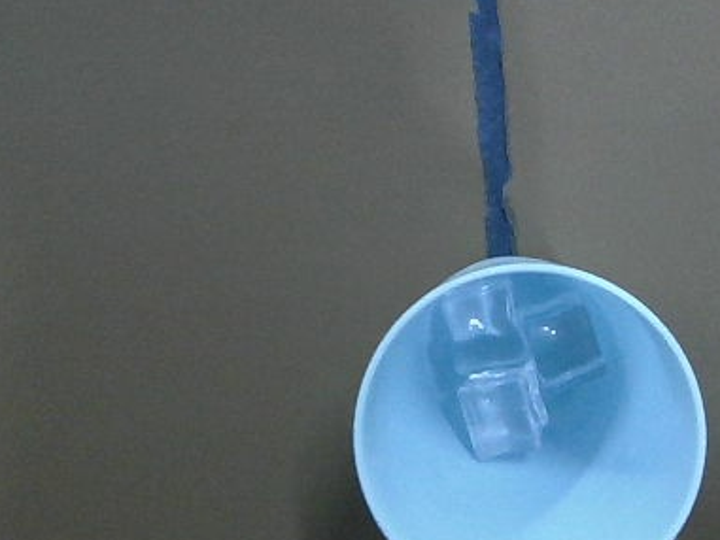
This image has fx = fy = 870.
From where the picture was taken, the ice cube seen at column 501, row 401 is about 26.2 centimeters away.
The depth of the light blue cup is 22.0 centimeters.
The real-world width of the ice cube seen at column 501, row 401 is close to 2.4 centimeters.
